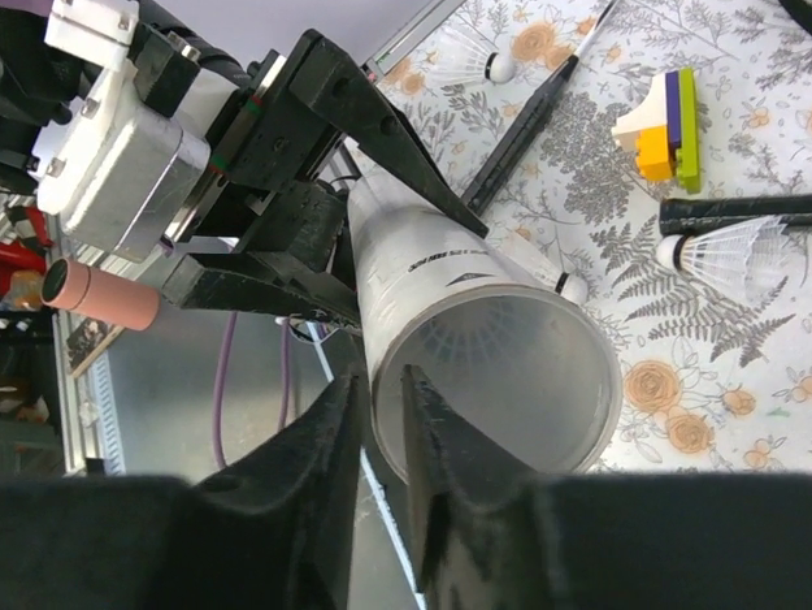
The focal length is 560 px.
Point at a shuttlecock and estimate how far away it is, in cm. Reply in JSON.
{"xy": [733, 258], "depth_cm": 37.1}
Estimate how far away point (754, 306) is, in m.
0.394
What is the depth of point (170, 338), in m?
0.755
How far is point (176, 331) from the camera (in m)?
0.755
